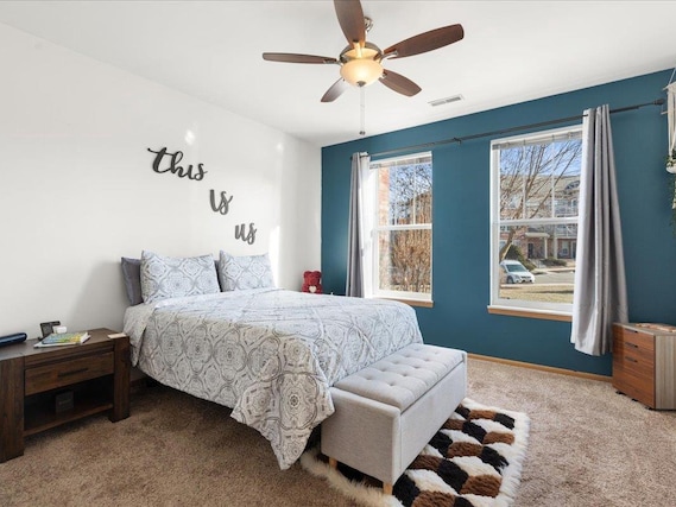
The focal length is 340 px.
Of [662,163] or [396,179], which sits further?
[396,179]

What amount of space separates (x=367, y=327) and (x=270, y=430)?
2.81 feet

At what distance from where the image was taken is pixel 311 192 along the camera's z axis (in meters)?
4.95

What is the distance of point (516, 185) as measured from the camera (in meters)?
3.63

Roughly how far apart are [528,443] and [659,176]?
2.51m

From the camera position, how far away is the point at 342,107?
3.66 m

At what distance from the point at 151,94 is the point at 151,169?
0.69 meters

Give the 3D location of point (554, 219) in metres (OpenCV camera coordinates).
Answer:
(2.17, -0.34, 3.40)

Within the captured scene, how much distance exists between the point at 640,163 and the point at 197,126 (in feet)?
13.5

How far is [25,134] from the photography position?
2.44m

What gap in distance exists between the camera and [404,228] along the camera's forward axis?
4406 millimetres

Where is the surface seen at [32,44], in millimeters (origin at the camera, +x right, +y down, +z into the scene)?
(-2196, -1503, 2469)

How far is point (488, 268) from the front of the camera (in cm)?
368

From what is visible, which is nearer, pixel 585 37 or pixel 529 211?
pixel 585 37

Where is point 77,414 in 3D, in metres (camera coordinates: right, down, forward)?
(-1.69, 1.05, 2.22)

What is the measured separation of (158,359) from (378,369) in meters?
1.60

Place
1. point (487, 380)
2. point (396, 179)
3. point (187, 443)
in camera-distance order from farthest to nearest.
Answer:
point (396, 179), point (487, 380), point (187, 443)

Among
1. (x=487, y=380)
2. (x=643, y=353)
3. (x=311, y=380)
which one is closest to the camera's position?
(x=311, y=380)

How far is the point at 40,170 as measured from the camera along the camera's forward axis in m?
2.50

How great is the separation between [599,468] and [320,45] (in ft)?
10.6

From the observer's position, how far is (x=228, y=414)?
2.47 m

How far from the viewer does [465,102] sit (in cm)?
352

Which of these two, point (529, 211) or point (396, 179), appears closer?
point (529, 211)
